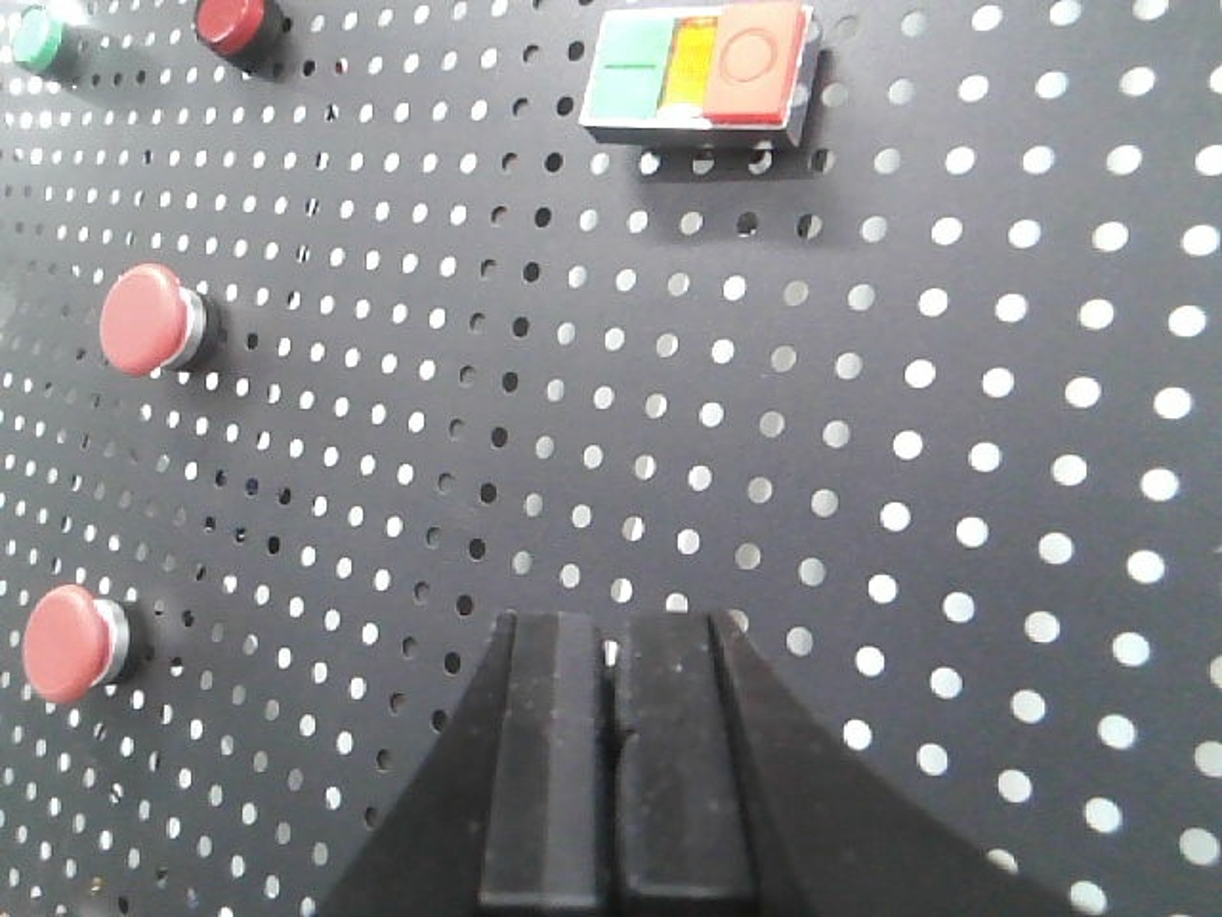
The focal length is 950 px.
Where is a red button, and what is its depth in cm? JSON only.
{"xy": [65, 648], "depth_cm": 31.8}
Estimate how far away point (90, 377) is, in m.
0.365
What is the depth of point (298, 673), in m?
0.290
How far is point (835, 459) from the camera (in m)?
0.217
